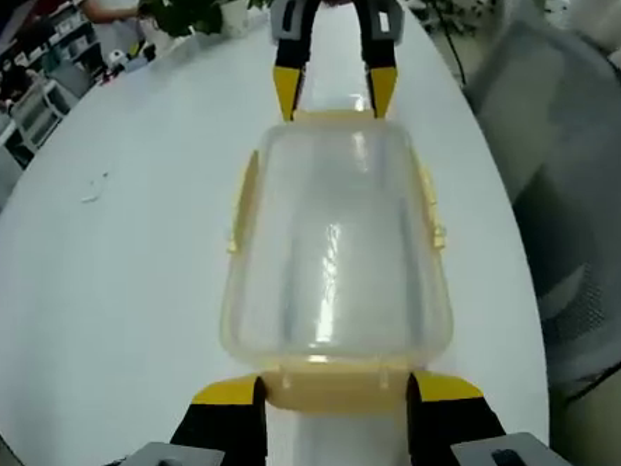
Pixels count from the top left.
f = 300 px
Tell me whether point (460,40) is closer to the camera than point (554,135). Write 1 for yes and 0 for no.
0
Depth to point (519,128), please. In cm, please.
30 centimeters
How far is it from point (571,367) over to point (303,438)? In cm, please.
24 centimeters
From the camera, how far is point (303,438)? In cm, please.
19 centimeters
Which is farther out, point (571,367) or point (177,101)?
point (177,101)
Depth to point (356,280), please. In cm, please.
15 centimeters
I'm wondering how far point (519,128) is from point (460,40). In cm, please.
290 centimeters
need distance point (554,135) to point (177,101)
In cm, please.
63 centimeters
